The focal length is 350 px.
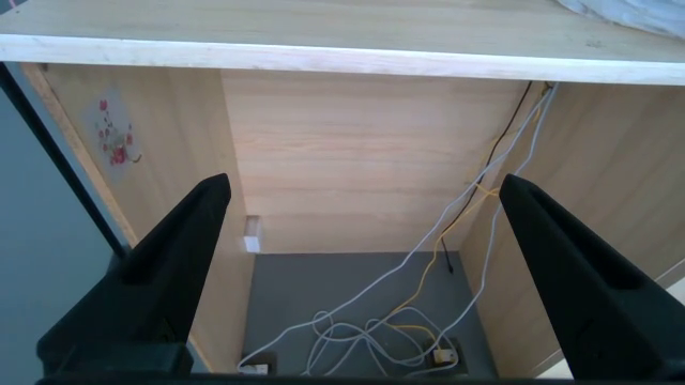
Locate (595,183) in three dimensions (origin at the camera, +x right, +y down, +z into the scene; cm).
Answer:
(49.1, -2.7, 70.1)

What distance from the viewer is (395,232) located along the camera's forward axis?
1.200 meters

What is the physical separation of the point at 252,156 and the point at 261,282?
44.1 centimetres

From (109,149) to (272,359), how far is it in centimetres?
83.5

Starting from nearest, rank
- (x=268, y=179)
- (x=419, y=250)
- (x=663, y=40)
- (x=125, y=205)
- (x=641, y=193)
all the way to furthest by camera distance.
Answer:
(x=663, y=40) < (x=125, y=205) < (x=641, y=193) < (x=268, y=179) < (x=419, y=250)

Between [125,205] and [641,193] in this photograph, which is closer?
[125,205]

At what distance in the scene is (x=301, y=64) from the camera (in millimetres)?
243

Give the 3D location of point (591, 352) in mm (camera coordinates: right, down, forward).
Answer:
(59, 37, 86)

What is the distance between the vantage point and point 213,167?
71.1cm

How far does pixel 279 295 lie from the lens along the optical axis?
112.8 cm

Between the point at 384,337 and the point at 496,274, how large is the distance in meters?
0.374

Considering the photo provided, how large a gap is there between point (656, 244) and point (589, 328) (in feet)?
2.223

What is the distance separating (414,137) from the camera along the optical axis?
917 millimetres

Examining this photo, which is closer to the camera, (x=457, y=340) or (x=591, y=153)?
(x=591, y=153)

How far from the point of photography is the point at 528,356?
907mm

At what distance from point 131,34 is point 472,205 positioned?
1.030 m

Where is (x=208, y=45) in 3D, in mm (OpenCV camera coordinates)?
(-87, -98, 233)

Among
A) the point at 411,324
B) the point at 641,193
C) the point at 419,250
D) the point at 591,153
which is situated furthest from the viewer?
the point at 419,250

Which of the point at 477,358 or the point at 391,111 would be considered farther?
the point at 477,358

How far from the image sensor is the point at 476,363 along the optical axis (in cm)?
105.0

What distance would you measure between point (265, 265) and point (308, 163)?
0.428 m

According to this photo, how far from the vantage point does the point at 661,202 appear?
579 millimetres

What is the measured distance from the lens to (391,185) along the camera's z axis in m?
1.037
